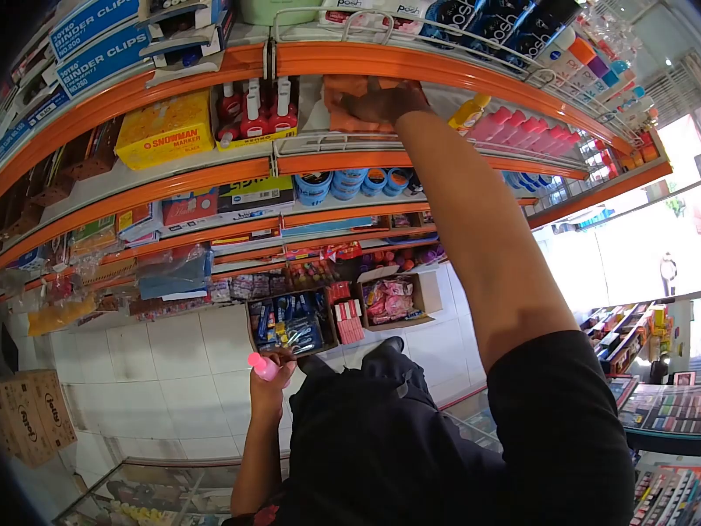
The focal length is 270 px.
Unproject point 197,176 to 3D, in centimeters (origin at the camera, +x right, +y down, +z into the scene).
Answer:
(-27.2, -15.1, 40.4)

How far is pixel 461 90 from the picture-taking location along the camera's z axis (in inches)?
18.51

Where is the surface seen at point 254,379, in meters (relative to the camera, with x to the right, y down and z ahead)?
(-0.179, 0.211, 0.441)

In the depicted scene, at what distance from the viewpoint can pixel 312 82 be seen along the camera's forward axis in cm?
41.5

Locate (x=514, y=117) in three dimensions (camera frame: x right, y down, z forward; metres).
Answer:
(0.277, -0.256, 0.354)

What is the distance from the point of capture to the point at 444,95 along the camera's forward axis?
46.2 centimetres

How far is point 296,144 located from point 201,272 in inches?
20.73

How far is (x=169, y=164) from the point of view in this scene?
0.333 meters

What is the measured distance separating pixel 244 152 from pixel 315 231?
1.583 feet

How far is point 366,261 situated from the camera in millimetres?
1376

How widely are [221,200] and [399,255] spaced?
105.5cm

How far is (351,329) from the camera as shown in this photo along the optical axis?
1237 mm

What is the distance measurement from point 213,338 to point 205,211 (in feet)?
4.331

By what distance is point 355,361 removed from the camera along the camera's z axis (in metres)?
1.508

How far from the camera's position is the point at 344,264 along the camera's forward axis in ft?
4.701

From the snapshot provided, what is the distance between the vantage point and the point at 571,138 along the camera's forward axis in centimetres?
40.9

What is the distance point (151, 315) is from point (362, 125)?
151.0 cm

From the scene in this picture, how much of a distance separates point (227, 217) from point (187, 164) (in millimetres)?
204
